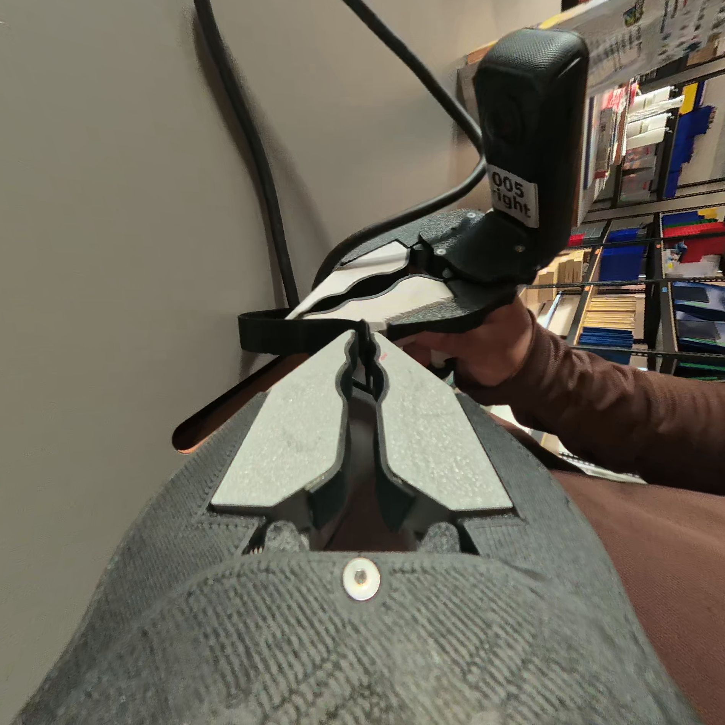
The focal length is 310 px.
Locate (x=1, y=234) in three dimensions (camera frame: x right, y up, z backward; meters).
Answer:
(-0.133, 0.047, -0.115)

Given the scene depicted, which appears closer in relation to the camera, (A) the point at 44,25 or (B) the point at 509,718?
(B) the point at 509,718

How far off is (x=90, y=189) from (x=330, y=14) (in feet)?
0.685

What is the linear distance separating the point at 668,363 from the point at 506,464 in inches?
102.10

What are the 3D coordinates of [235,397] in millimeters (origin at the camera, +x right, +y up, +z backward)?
(-84, -23, -203)

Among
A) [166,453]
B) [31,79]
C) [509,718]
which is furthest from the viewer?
[166,453]

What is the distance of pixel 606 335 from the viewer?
2245 millimetres

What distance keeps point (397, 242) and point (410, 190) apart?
0.512 ft

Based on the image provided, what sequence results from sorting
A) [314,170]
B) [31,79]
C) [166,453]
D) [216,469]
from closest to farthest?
[216,469] < [31,79] < [166,453] < [314,170]

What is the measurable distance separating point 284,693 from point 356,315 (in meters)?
0.140

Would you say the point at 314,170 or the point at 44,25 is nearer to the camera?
the point at 44,25

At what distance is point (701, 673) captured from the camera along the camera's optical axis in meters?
0.153

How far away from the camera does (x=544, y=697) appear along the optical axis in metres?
0.039

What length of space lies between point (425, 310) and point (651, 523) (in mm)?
224

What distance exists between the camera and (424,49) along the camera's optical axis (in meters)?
0.304

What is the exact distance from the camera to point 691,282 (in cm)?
250.0

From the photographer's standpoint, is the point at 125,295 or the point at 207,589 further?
the point at 125,295

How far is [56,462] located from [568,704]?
18.4cm

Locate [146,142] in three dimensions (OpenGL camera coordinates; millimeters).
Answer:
(-101, 103, -144)

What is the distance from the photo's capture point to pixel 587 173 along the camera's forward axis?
37.80 inches

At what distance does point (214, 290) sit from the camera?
0.176 meters

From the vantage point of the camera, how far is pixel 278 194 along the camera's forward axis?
0.200 meters

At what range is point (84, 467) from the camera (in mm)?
141
